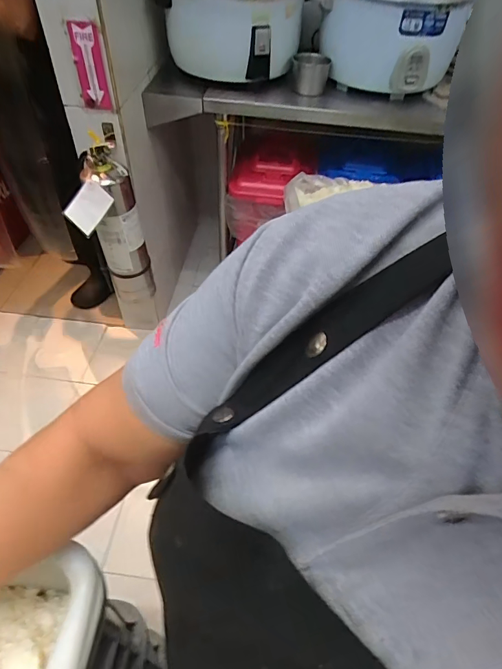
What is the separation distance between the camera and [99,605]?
0.367 meters

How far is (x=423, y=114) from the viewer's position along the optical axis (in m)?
1.392

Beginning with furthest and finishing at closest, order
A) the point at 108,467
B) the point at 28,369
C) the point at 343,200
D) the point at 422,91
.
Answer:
1. the point at 28,369
2. the point at 422,91
3. the point at 108,467
4. the point at 343,200

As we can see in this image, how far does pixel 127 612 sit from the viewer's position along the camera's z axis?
59.1 cm

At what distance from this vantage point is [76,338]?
1.659 metres

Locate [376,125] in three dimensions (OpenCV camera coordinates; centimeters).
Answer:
(40.4, -67.2, 134.2)

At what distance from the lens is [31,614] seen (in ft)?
1.334

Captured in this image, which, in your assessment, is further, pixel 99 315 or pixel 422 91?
pixel 99 315

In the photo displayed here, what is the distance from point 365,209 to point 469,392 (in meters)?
0.108

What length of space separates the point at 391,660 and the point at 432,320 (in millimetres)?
135

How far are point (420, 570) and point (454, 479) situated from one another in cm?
3.9

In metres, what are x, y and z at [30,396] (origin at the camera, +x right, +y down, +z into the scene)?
(-0.747, 0.210, 1.419)

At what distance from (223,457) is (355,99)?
4.643 ft

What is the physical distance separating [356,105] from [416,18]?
10.11 inches

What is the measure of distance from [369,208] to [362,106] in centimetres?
131.7

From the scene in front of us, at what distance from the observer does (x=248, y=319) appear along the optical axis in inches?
9.14

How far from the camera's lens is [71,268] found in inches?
71.54

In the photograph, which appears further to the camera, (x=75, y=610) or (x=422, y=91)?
(x=422, y=91)

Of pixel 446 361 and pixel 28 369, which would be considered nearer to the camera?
pixel 446 361

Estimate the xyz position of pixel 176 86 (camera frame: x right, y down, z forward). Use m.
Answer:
(-0.224, -0.744, 1.254)

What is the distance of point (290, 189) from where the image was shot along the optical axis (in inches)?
49.54

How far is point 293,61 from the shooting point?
1336 millimetres

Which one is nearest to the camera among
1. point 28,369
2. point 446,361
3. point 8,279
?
point 446,361
